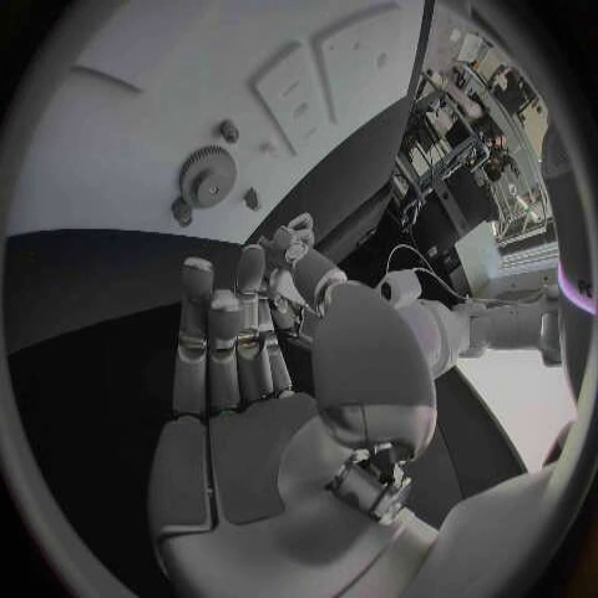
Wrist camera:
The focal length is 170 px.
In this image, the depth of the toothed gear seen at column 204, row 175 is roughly 130 mm.
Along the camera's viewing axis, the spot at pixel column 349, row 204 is 549 mm out.
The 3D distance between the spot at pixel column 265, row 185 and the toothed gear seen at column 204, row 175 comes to 110 mm.
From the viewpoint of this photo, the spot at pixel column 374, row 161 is 350 mm away.
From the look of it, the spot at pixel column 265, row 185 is 223 mm from the camera.
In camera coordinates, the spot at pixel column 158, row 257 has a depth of 189 mm.
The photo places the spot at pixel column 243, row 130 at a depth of 129 mm.
